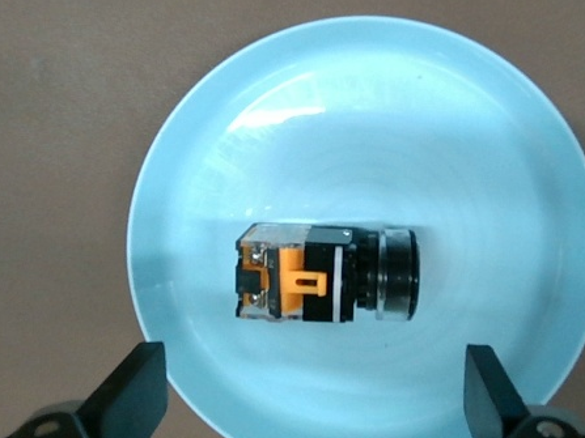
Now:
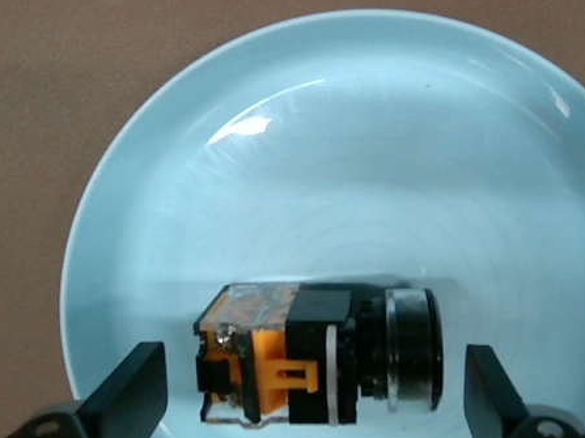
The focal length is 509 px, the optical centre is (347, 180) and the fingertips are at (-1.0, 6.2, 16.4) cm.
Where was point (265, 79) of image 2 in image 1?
[294, 64]
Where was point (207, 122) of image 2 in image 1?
[246, 95]
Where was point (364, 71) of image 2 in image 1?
[372, 63]
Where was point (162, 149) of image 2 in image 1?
[212, 114]
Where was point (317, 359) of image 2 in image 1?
[327, 271]
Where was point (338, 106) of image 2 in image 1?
[349, 89]
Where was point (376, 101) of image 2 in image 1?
[379, 86]
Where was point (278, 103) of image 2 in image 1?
[303, 84]
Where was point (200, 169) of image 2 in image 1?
[239, 132]
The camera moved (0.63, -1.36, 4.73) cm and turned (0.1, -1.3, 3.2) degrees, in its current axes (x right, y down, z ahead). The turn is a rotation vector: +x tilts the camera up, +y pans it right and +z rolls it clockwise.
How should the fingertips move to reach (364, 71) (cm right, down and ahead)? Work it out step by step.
Same point in image 1: (372, 63)
Lens distortion: small, but there's too little parallax to triangulate reliably
Estimated depth ≈ 15.1 cm
Right of the camera = (x - centre x) × depth / focal length = (364 - 347) × 15.1 / 509 = 0.5 cm
Down from the camera = (y - centre y) × depth / focal length = (71 - 180) × 15.1 / 509 = -3.2 cm
Offset = (right, down, depth) - fingertips = (0.5, -3.2, 15.1) - (-1.0, 6.2, 16.4) = (1.5, -9.4, -1.3) cm
Between the fingers? no
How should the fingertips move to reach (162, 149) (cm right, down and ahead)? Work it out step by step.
Same point in image 1: (212, 114)
Lens distortion: small
Corrected for the turn = (212, 114) rotated by (-0.1, 1.3, -3.2) degrees = (221, 123)
Disparity in x = 221 - 162 = 59 px
Pixels from centre = 221 - 347 = -126 px
Depth = (focal length × move right - pixels from centre × move ahead) / disparity = (509 × 0.63 - (-126) × 4.73) / 59 = (320.67 - (-595.98)) / 59 = 916.65 / 59 = 15.5 cm
Right of the camera = (x - centre x) × depth / focal length = (162 - 347) × 15.5 / 509 = -5.6 cm
Down from the camera = (y - centre y) × depth / focal length = (149 - 180) × 15.5 / 509 = -0.9 cm
Offset = (right, down, depth) - fingertips = (-5.6, -0.9, 15.5) - (-1.0, 6.2, 16.4) = (-4.6, -7.1, -0.9) cm
Between the fingers? no
